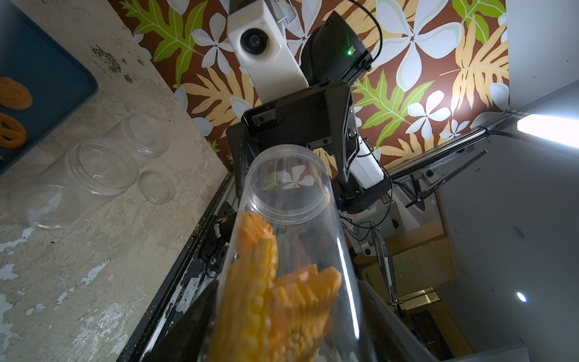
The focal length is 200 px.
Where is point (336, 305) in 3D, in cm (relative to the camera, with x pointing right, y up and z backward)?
(1.6, -3.9, -6.6)

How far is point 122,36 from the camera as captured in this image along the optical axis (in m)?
0.515

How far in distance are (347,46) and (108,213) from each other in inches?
16.09

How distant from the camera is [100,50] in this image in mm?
432

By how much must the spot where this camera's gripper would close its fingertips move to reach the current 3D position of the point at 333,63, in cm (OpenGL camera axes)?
(5.4, 17.9, -14.6)

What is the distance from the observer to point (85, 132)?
337 millimetres

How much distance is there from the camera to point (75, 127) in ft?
1.070

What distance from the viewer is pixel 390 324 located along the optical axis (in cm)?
6.8

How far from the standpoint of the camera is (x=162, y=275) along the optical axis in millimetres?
356

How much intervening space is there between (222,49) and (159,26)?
0.623 feet

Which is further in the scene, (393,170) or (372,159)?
(393,170)

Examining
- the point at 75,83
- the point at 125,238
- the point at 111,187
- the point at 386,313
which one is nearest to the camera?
the point at 386,313

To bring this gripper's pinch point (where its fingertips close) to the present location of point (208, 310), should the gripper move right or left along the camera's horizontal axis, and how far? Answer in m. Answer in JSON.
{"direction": "left", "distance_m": 0.030}

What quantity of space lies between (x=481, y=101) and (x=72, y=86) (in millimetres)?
1048

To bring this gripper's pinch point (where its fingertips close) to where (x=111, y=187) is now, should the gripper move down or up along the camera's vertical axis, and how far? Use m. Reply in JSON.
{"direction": "up", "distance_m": 0.042}

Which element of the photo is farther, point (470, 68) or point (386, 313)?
point (470, 68)

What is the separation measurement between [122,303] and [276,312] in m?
0.346

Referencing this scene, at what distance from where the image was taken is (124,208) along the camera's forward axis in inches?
13.52

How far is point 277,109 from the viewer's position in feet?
0.646

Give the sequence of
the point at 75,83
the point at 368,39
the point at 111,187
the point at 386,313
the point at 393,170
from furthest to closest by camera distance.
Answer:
the point at 393,170
the point at 368,39
the point at 75,83
the point at 111,187
the point at 386,313

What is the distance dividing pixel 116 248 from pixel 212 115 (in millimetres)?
507

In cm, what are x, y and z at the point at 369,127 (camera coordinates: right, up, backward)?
(28.3, 16.7, -70.5)

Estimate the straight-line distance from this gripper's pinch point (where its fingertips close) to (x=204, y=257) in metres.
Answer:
0.415

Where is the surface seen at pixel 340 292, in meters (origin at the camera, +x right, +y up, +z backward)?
(0.018, -0.036, -0.069)

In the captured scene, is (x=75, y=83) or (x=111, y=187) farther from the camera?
(x=75, y=83)

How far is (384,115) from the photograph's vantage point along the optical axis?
68.6 centimetres

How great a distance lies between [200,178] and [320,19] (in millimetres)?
543
